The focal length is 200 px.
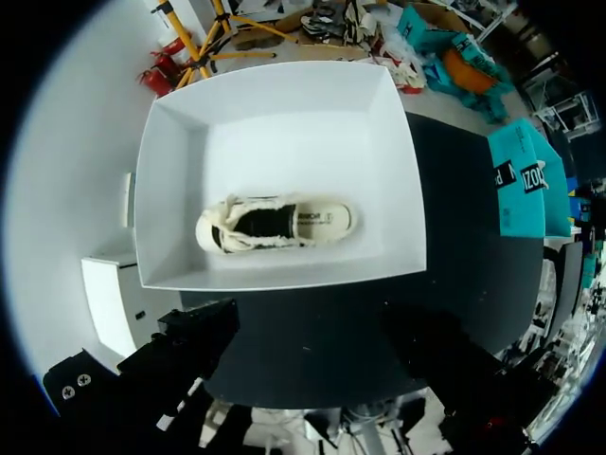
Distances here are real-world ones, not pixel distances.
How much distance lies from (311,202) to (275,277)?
0.122 metres

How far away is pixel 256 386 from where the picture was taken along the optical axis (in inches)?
13.58

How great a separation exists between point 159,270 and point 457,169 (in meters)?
0.621

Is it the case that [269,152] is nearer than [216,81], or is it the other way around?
[216,81]

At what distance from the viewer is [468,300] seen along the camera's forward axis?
0.347 m

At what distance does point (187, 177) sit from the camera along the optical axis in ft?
1.114

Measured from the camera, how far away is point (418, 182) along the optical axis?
0.669 ft

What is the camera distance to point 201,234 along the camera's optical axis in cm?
29.1

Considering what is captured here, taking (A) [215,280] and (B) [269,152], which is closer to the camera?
(A) [215,280]

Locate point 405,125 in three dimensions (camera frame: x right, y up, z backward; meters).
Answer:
(0.123, 0.136, -0.205)

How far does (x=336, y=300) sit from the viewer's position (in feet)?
1.129

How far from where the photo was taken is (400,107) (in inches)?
8.08

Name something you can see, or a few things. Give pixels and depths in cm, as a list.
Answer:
- cream shoe (276,224): 27.5 cm
- dark table (462,223): 34.6 cm
- white box (284,114): 33.9 cm

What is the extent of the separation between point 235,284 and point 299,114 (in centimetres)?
32.2

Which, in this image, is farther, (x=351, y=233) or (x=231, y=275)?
(x=351, y=233)

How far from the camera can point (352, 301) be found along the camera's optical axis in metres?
0.344

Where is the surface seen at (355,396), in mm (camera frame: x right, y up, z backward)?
(111, -387, -347)

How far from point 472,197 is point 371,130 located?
0.285 metres
